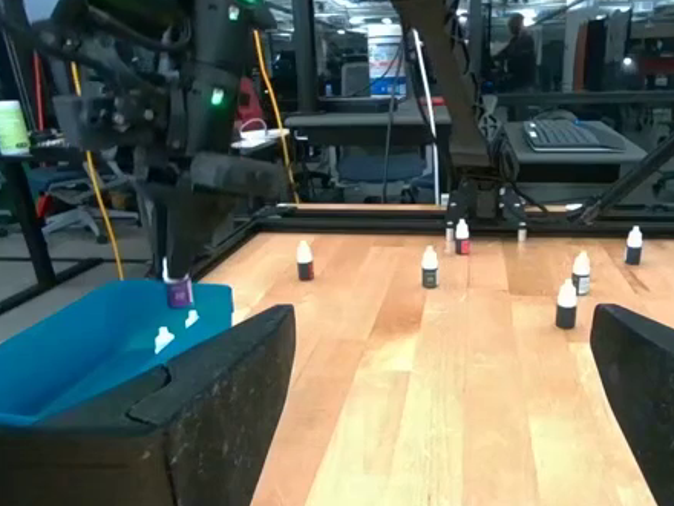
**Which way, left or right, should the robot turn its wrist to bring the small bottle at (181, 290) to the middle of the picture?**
left

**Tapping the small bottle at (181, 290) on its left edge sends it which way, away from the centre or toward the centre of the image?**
toward the centre

